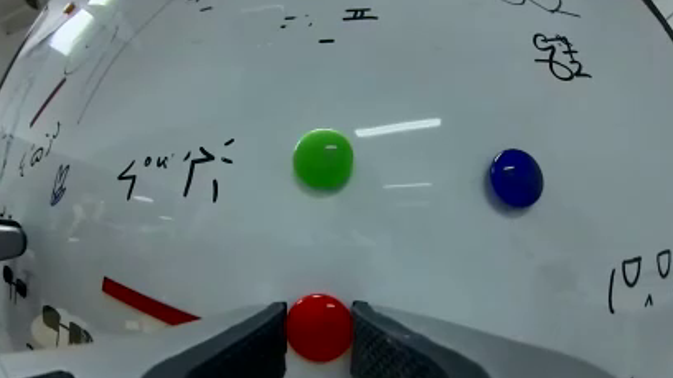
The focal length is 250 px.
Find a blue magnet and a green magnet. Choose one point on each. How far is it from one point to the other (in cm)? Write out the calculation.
Blue magnet: pixel (515, 179), depth ≈ 10.1 cm
Green magnet: pixel (325, 160), depth ≈ 11.8 cm
Difference in the image plane ≈ 9.0 cm
Depth difference = 11.8 - 10.1 = 1.7 cm
Distance = sqrt(difference in the image plane^2 + depth difference^2) = sqrt(9.0^2 + 1.7^2) = 9.2 cm
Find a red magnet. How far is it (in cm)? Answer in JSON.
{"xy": [320, 326], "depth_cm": 10.5}
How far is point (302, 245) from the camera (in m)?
0.114
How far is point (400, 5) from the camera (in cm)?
15.0
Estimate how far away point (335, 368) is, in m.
0.095
